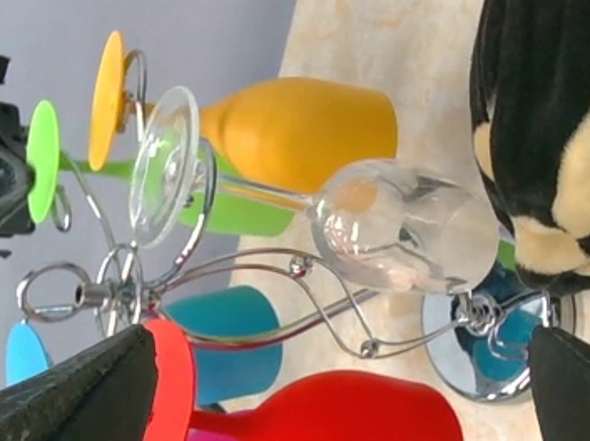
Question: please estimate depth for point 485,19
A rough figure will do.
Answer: 15 in

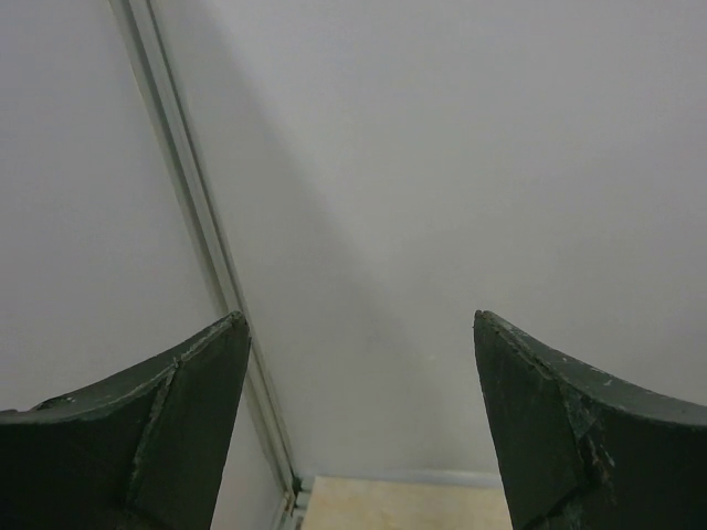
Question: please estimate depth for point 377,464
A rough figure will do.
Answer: 28 in

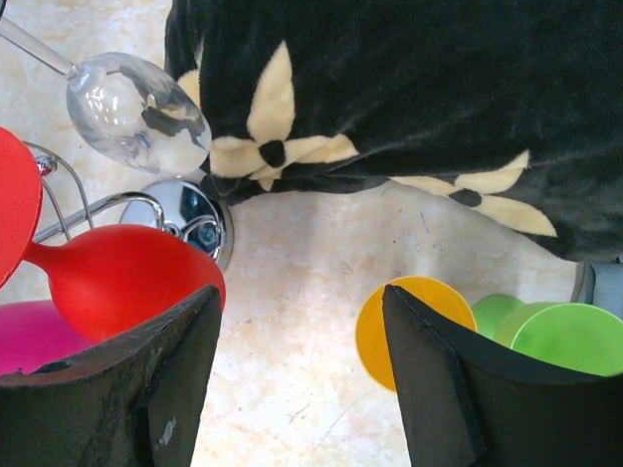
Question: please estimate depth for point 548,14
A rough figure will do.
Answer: 10 in

